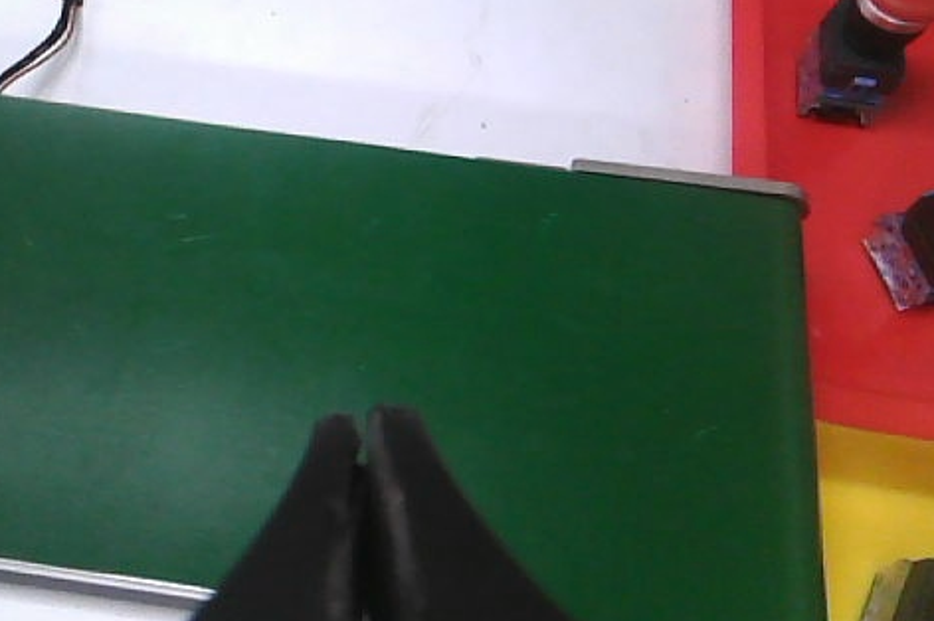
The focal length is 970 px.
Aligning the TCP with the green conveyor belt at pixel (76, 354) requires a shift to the left.
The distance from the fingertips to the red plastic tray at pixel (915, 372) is 32.1 cm.
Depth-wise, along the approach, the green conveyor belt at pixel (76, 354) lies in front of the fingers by 16.5 cm.
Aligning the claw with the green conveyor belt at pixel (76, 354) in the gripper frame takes 9.1 cm to the left and 7.1 cm down.
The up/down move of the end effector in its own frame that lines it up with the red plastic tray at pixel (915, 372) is 10.9 cm down.
